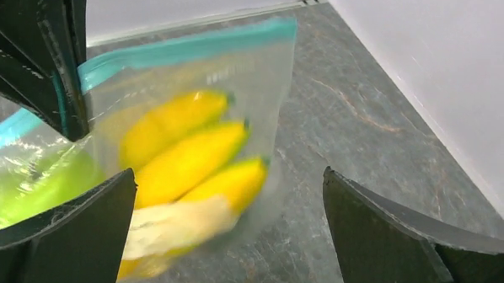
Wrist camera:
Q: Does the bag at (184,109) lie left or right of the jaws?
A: left
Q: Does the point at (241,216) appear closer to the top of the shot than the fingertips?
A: no
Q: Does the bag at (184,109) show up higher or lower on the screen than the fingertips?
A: higher
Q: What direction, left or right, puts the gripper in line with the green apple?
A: left
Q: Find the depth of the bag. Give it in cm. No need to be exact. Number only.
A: 21
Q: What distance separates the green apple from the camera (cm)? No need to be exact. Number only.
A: 20
